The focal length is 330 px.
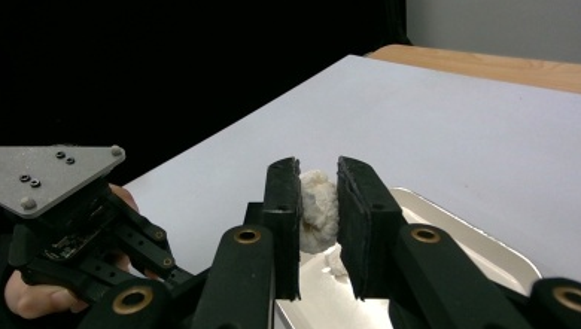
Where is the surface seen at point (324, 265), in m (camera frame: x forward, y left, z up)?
(0.277, -0.029, -0.087)

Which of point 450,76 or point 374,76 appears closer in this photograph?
point 450,76

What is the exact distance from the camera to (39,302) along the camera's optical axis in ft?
0.651

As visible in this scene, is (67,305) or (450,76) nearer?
(67,305)

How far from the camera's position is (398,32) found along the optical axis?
1.477 metres

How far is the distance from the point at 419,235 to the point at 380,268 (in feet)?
0.041

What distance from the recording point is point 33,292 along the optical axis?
0.200 m

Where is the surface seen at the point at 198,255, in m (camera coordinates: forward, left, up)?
(0.343, 0.097, -0.096)

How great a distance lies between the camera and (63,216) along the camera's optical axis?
0.178m

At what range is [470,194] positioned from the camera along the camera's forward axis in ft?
0.931

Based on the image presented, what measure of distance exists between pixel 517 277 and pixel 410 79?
13.27 inches

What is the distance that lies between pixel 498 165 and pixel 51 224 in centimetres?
34.5

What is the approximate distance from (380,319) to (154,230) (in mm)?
172

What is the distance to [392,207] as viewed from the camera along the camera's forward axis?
0.072 m

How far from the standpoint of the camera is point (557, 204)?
24.8 centimetres

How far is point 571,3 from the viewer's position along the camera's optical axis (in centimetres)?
104.2

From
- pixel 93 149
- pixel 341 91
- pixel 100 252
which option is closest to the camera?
pixel 93 149

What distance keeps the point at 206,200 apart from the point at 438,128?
0.295 metres

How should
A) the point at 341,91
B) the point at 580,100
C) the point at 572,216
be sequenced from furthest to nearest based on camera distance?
1. the point at 341,91
2. the point at 580,100
3. the point at 572,216

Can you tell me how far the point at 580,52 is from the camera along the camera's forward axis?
1075 mm

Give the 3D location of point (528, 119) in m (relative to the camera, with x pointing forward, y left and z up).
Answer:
(0.330, -0.244, 0.046)

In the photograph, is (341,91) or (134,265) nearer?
(134,265)

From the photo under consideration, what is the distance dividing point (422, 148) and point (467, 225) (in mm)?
130
